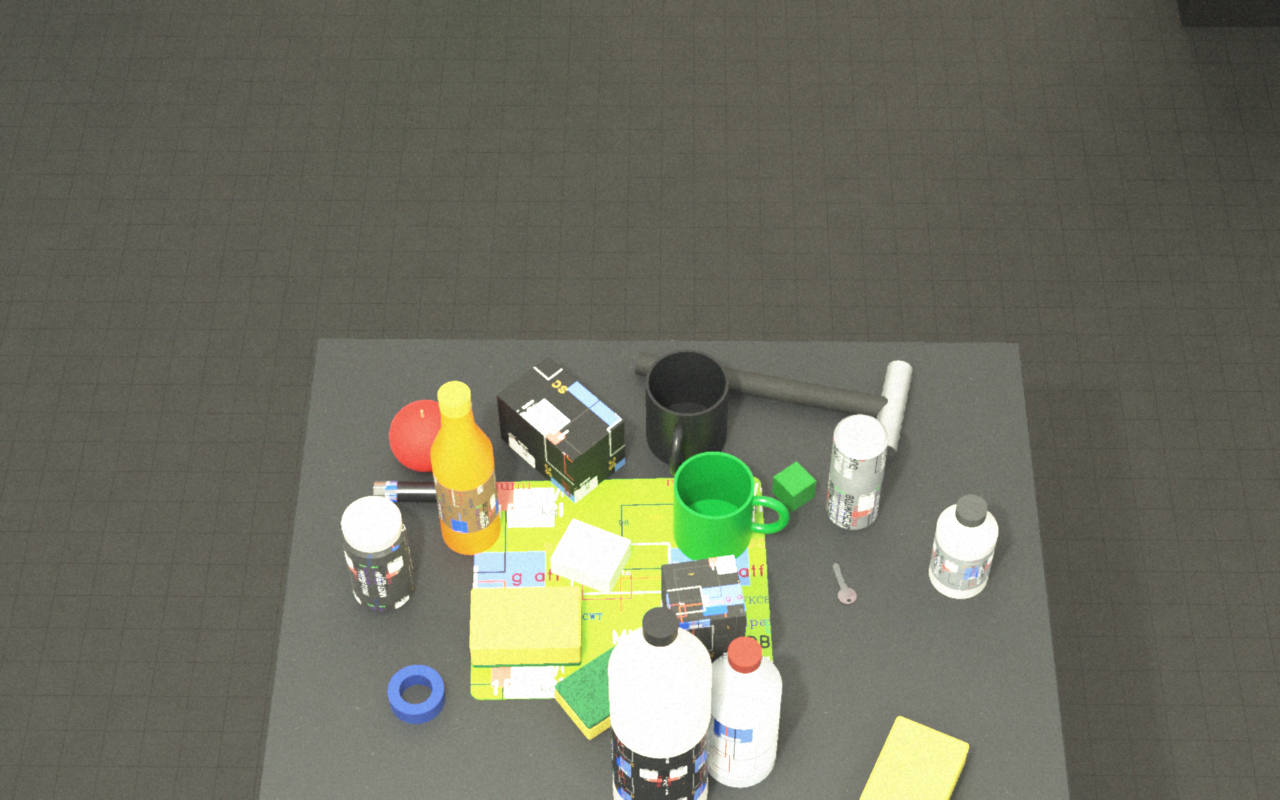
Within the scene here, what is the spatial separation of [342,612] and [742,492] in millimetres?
416

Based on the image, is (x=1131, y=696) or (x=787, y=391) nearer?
(x=787, y=391)

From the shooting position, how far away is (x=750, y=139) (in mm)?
3669

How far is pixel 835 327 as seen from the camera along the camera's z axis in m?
3.43

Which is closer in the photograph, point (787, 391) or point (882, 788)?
point (882, 788)

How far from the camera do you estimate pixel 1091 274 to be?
3.49 metres

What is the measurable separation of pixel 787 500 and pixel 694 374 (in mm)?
165

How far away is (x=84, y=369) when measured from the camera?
133.55 inches

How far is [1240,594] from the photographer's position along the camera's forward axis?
10.283ft

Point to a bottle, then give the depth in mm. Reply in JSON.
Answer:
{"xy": [743, 715], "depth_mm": 1938}

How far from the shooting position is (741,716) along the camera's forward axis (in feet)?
6.36

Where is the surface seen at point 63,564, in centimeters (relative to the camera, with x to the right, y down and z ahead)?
(-83.9, 23.9, 318.1)

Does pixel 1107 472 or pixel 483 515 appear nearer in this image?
pixel 483 515

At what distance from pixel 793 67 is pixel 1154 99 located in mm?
616

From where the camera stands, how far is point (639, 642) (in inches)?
71.54

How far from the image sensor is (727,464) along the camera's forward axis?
7.145ft

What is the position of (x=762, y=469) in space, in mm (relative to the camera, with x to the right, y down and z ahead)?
(127, 72, 2262)

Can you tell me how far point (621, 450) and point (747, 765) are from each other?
0.38 m
